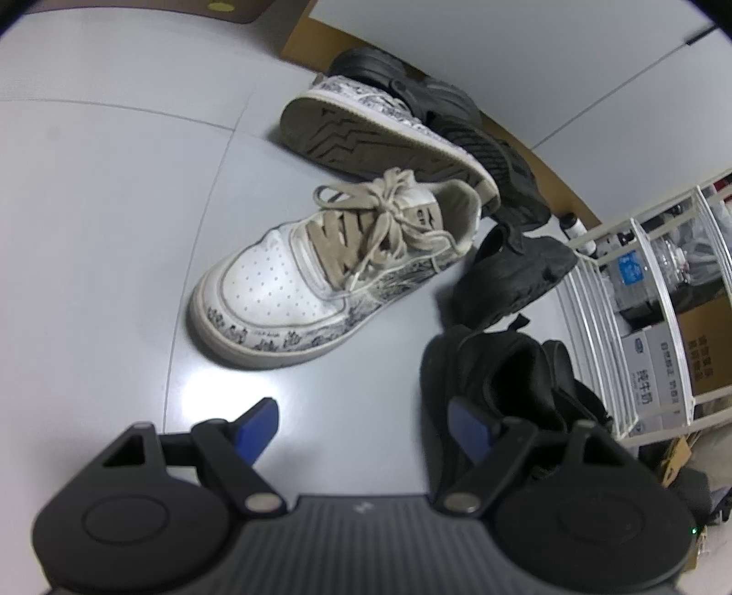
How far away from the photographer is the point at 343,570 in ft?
0.139

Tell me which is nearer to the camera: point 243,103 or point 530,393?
point 530,393

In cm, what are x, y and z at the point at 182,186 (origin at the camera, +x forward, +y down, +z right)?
(27.4, -13.1, -17.6)

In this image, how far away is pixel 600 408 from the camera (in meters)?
0.431

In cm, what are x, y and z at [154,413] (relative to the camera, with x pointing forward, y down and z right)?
(21.6, 7.0, -16.0)

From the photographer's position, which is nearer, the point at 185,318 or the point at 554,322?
the point at 185,318

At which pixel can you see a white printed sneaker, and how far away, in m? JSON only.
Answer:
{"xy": [330, 279], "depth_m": 0.242}

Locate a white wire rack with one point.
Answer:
(609, 293)

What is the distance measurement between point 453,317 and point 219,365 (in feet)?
0.909

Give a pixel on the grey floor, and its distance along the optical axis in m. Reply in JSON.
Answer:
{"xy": [101, 220], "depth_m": 0.224}

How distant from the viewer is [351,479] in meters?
0.283

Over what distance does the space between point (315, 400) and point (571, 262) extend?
395 mm

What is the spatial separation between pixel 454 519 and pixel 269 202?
12.97 inches

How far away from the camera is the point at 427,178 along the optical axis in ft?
1.139

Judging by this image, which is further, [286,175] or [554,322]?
[554,322]

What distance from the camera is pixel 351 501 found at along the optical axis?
0.060 metres

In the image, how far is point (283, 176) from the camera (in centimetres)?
33.9

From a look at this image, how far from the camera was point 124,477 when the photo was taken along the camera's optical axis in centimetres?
5.9

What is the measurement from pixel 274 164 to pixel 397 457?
1.109 ft

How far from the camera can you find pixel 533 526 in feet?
0.162
